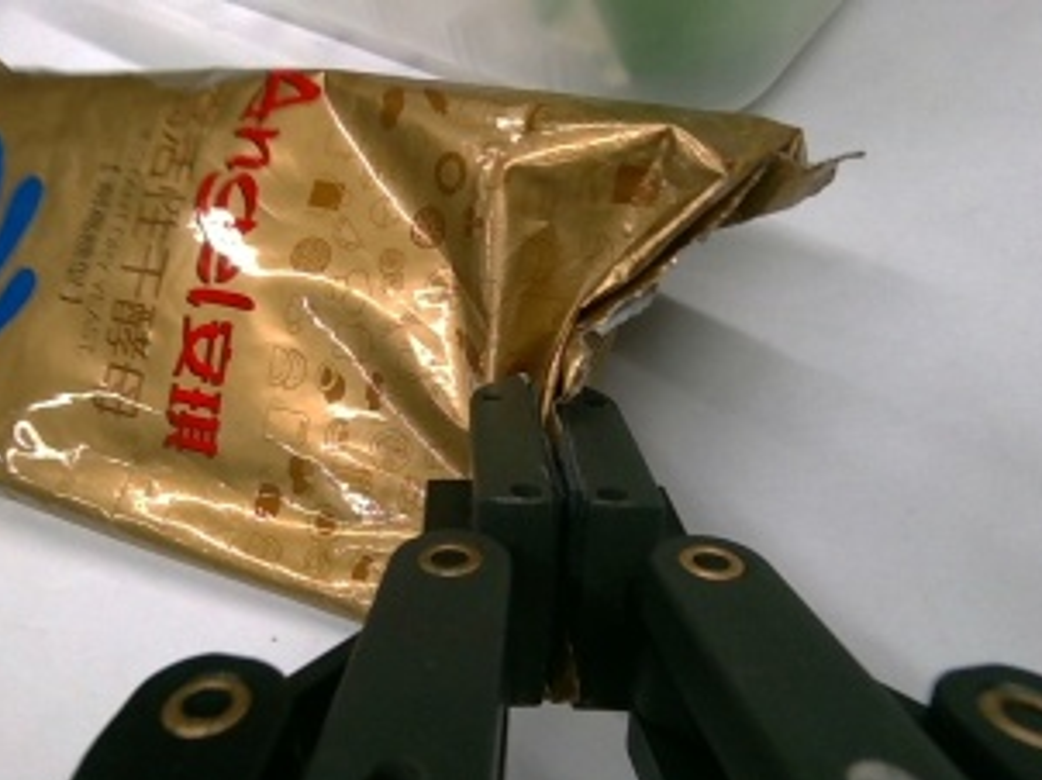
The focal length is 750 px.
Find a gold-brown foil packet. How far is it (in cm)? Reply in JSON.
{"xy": [201, 277], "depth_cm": 11.8}
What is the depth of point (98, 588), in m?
0.129
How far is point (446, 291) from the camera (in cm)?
9.6
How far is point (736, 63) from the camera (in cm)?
12.7
